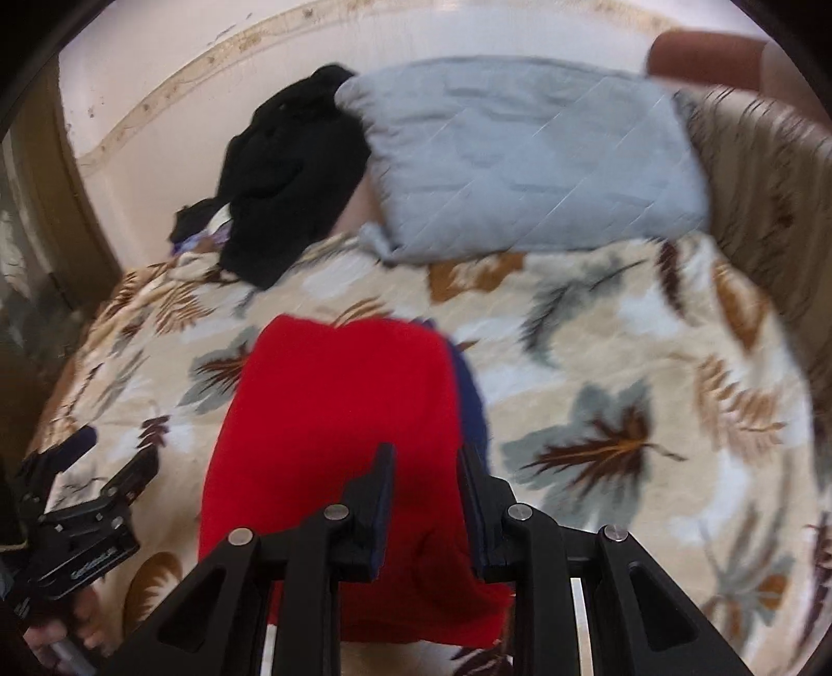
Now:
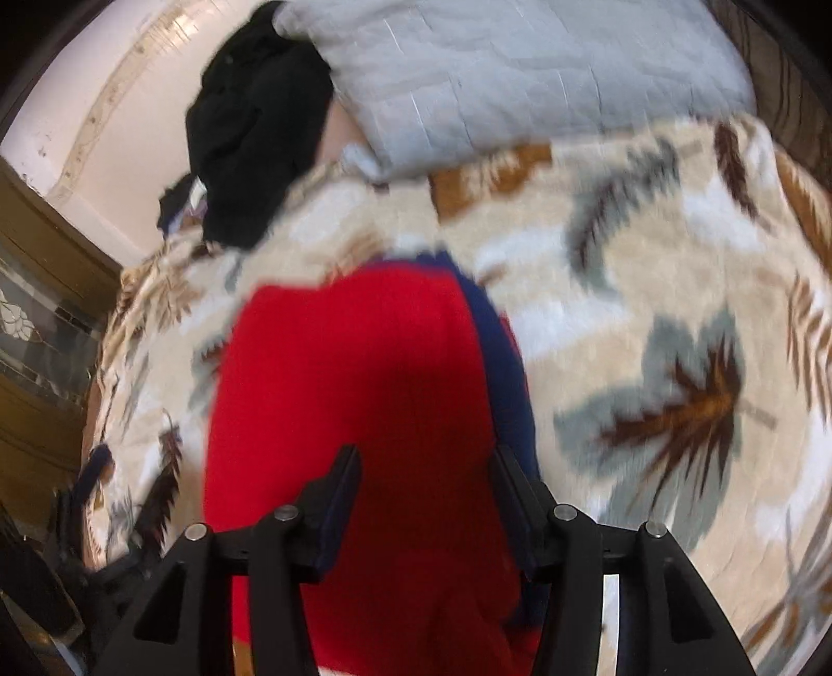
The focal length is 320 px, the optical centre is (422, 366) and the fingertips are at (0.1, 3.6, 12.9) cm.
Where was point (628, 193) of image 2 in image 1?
[578, 296]
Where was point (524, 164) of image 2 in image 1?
[502, 269]
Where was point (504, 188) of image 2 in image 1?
[483, 285]
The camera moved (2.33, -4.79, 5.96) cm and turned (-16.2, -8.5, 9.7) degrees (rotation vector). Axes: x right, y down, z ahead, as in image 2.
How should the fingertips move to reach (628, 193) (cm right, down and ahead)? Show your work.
In image 1: (578, 296)
Lens distortion: too large to triangulate
Estimated depth ~ 18.7 cm
Right of the camera ~ 16.4 cm
Down from the camera ~ -13.8 cm
Offset = (right, down, depth) - fingertips = (16.4, -13.8, 18.7) - (0.1, 3.6, 12.9) = (16.3, -17.4, 5.8) cm
Between the fingers? no
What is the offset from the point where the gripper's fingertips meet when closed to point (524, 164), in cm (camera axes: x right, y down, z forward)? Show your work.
In image 1: (502, 269)
Lens distortion: too large to triangulate
Estimated depth ~ 23.3 cm
Right of the camera ~ 9.1 cm
Down from the camera ~ -18.1 cm
Offset = (right, down, depth) - fingertips = (9.1, -18.1, 23.3) - (0.1, 3.6, 12.9) = (9.0, -21.7, 10.4) cm
Between the fingers? no
